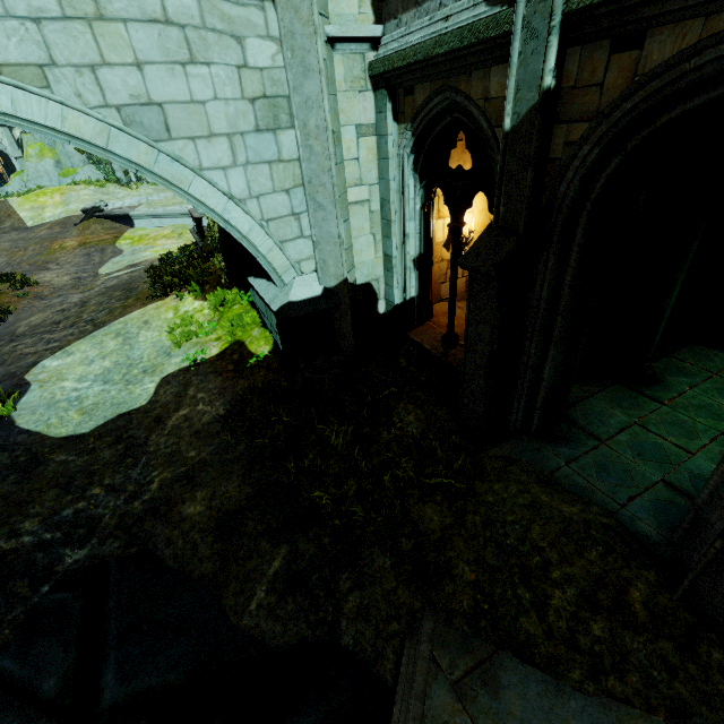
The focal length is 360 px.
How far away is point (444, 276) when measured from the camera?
8.41m

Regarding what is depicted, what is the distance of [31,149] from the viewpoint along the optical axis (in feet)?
98.1

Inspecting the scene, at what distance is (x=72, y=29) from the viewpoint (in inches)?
170

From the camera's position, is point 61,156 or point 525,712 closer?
point 525,712

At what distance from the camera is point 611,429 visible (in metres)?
5.74

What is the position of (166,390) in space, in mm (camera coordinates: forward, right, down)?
(7941, -4281, 633)

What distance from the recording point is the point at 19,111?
4410 millimetres

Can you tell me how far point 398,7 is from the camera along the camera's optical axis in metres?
5.06

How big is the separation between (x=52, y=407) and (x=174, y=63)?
7.15 m

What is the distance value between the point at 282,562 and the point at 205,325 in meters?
6.75

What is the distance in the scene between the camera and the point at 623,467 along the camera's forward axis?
516cm

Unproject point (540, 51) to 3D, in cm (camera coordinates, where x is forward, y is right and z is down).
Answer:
(337, 166, -289)

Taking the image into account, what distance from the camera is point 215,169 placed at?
5.63m

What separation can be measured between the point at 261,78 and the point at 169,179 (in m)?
2.04

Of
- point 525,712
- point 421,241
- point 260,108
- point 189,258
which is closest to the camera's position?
point 525,712

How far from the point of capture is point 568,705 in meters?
3.29

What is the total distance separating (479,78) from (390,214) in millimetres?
2589

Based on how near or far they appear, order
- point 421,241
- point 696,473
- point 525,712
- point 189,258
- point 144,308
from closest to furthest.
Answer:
point 525,712 < point 696,473 < point 421,241 < point 144,308 < point 189,258

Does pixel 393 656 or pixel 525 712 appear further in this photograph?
pixel 393 656

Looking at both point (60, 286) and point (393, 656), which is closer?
point (393, 656)

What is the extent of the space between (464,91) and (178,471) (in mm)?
7138

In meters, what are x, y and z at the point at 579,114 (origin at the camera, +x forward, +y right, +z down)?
(3.48, 2.09, -2.38)

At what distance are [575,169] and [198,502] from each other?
6.66 metres
